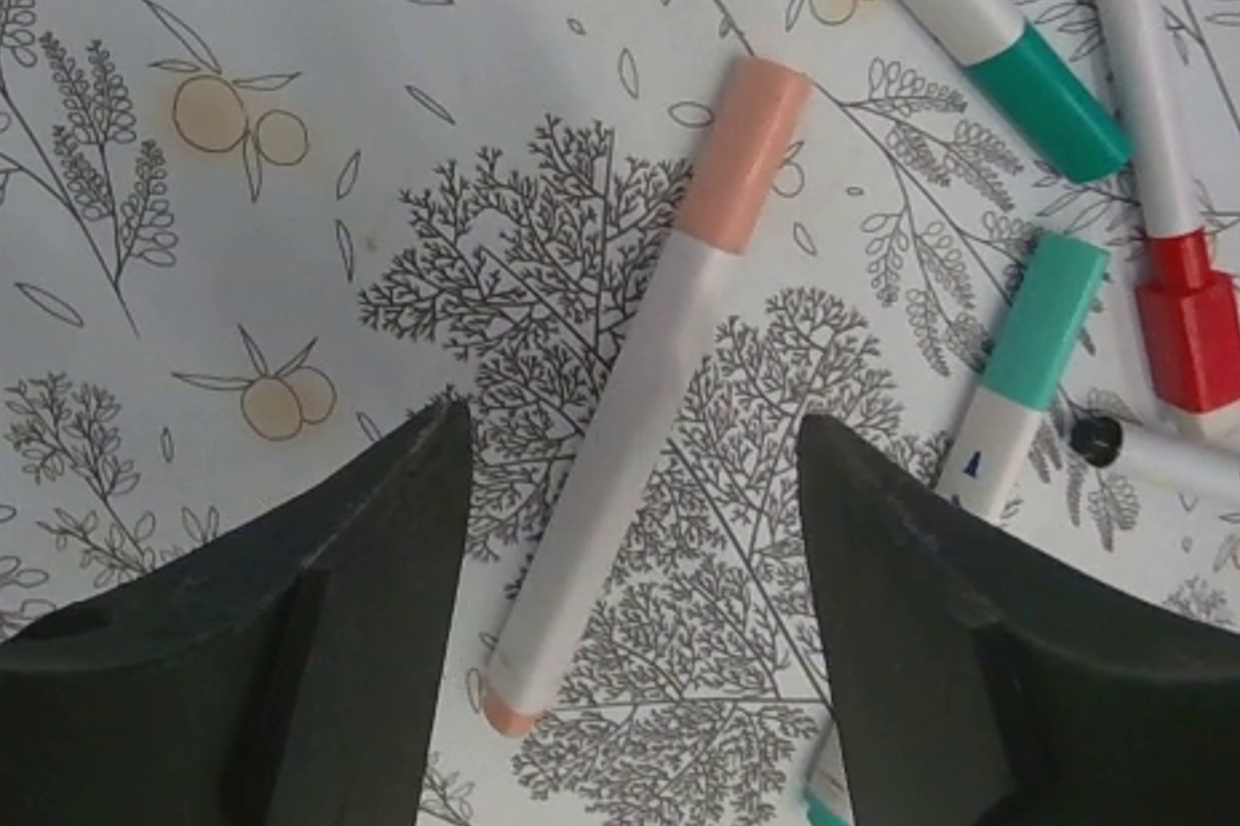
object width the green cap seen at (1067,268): 1.2 cm
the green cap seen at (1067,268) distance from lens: 18.2 cm
